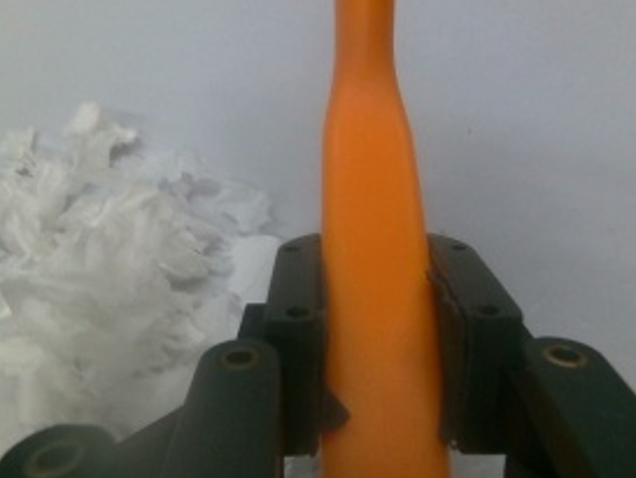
How far is the handle at 369,143 from where the picture was taken? Answer in a sentence.
Answer: The depth of the handle at 369,143 is 0.094 m.
what is distance of the point at 33,71 to the camera
Answer in a sentence.
Answer: From the lens, the point at 33,71 is about 0.237 m away.
Is the separation between the point at 550,169 and the camera under 0.42 m? Yes or no?
Answer: Yes
